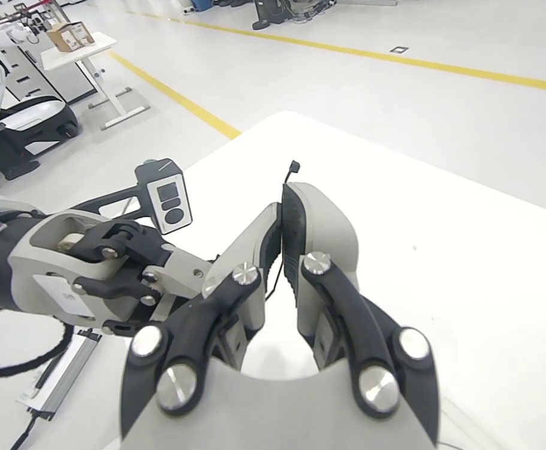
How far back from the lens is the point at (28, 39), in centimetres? 200.3
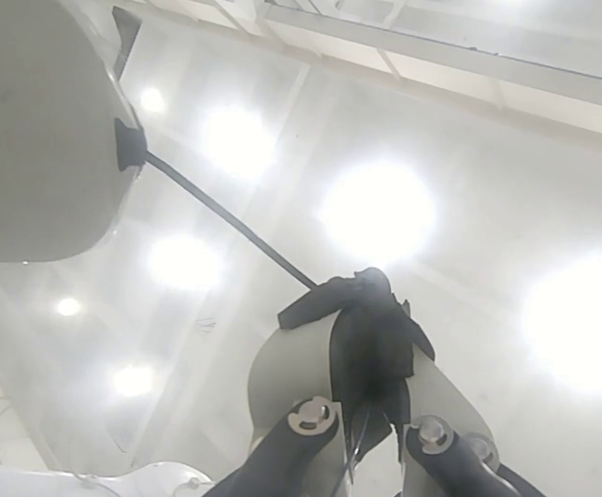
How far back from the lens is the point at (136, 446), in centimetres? 555.4
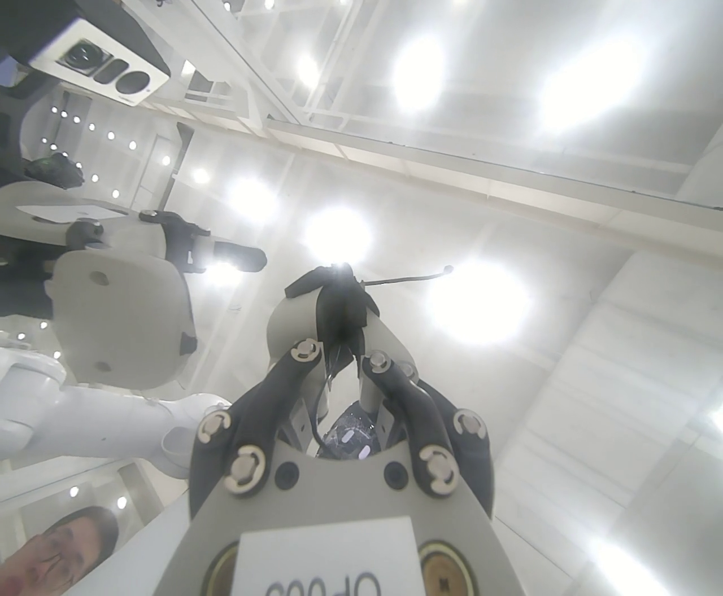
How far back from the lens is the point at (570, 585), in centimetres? 412.0
